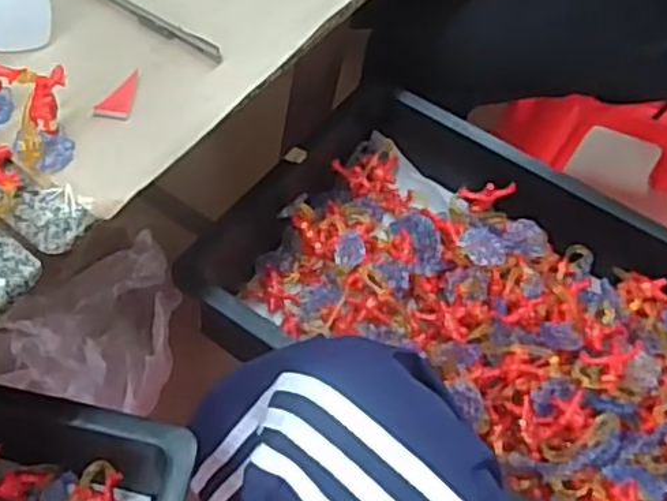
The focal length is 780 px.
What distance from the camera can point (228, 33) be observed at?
51.1 cm

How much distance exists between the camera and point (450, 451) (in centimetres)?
40.1

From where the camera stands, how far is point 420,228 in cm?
73.2

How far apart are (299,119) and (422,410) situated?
1.599 feet

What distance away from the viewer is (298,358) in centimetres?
44.0

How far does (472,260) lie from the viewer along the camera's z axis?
659mm

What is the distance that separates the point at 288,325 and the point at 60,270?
68.6 centimetres

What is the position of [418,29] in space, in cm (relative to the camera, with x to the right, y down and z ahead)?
(9.4, -25.5, 88.2)

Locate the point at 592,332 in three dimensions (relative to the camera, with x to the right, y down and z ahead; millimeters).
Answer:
(202, 61, 655)

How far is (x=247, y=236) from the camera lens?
2.249ft

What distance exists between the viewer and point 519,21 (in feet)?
2.878

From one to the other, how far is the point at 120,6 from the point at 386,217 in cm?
36.0

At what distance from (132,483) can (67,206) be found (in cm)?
24.8

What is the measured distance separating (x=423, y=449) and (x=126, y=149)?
0.227m

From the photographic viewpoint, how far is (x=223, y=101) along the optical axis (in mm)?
473

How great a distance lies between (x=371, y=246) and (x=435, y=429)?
332 mm

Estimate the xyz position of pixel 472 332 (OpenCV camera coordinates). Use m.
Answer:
(0.108, 0.063, 0.651)

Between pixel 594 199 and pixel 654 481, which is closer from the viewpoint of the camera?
pixel 654 481

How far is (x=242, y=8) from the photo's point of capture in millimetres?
528

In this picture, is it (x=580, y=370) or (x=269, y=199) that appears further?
(x=269, y=199)
